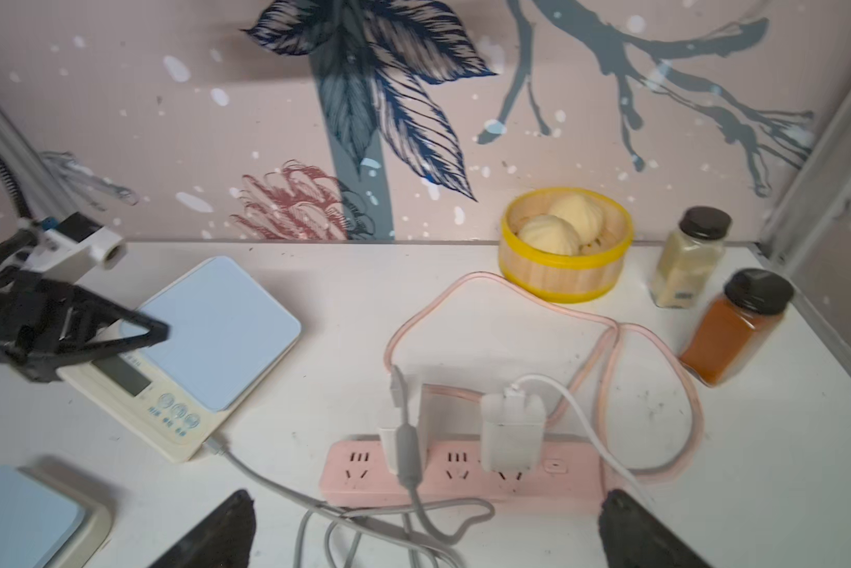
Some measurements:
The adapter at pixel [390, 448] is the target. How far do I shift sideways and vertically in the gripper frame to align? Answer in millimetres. Aligning the claw with the adapter at pixel [390, 448] in gripper coordinates takes 28 mm to the left and 118 mm down.
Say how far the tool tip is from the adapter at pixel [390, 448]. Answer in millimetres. Distance is 176 mm.
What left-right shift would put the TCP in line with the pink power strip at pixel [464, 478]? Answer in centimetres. 2.9 cm to the right to line up with the pink power strip at pixel [464, 478].
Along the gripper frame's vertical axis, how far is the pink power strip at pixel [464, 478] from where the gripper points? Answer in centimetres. The up/down move of the end effector in its own frame that lines it up with the pink power strip at pixel [464, 478] is 15.1 cm down.
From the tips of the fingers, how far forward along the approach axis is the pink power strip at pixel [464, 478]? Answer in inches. Around 5.2 in forward.
